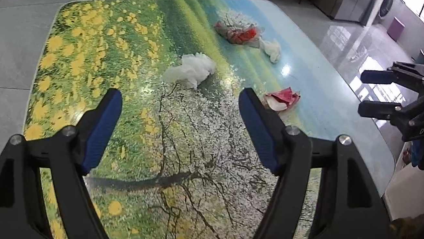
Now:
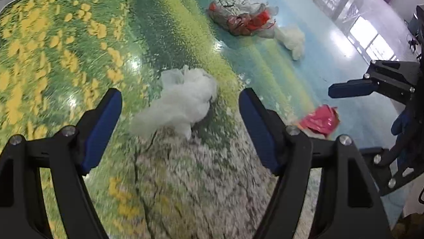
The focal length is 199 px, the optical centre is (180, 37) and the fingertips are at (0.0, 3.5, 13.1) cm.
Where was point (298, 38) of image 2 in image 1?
[275, 47]
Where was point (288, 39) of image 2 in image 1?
[268, 47]
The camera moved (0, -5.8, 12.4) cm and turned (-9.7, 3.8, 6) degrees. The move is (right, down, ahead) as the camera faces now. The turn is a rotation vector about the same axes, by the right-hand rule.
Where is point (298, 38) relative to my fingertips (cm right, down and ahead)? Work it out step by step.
Match in image 1: (275, 47)
Lens distortion: too large to triangulate
Estimated depth ~ 22.4 cm
Right of the camera ~ 15.2 cm
Down from the camera ~ 0.2 cm
Offset = (right, down, depth) - fingertips = (15.2, 0.2, 22.4) - (0.0, 3.5, 13.1) = (15.2, -3.3, 9.3) cm
Between the fingers? no
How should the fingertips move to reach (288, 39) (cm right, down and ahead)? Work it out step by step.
Match in image 1: (268, 47)
Lens distortion: too large to triangulate
Estimated depth ~ 22.4 cm
Right of the camera ~ 13.5 cm
Down from the camera ~ 0.2 cm
Offset = (right, down, depth) - fingertips = (13.5, 0.2, 22.4) - (0.0, 3.5, 13.1) = (13.5, -3.3, 9.3) cm
Between the fingers? no
